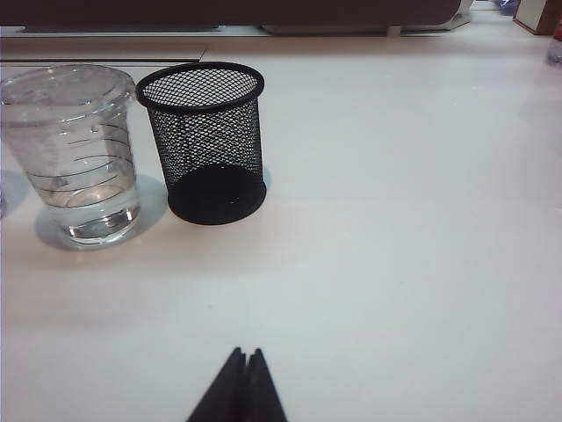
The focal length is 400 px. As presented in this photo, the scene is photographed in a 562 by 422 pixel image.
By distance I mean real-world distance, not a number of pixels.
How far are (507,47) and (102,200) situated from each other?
683 millimetres

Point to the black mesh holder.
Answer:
[209, 140]

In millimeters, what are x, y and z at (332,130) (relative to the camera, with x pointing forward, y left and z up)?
(435, -51, 86)

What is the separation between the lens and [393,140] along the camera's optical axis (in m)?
0.419

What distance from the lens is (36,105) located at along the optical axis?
0.231 metres

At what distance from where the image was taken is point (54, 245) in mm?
295

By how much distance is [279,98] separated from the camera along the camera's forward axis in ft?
1.645

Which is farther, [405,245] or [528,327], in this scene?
[405,245]

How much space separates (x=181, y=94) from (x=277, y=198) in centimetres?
11.2

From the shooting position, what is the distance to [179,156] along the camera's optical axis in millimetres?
283

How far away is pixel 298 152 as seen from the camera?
399 mm

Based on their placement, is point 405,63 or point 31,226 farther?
point 405,63

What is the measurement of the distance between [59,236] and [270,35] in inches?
21.72

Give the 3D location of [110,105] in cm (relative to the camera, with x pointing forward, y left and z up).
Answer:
(23.5, 10.3, 6.1)

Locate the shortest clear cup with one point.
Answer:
(77, 149)

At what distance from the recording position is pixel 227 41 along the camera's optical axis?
2.266 ft

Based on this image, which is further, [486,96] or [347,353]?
[486,96]

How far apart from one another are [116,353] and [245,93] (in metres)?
0.184

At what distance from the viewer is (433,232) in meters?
0.305
